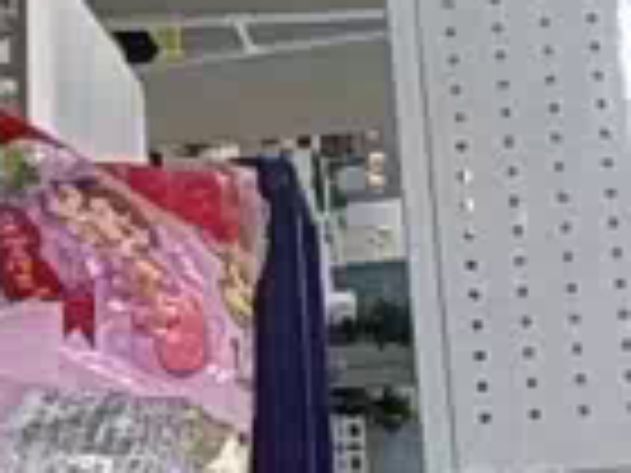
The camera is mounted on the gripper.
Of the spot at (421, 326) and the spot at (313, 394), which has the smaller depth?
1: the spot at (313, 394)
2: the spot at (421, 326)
2: the spot at (421, 326)
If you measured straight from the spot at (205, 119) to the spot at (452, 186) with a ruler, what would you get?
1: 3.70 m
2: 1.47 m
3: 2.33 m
3: 2.33 m
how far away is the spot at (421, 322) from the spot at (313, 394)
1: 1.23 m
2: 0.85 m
2: 0.85 m
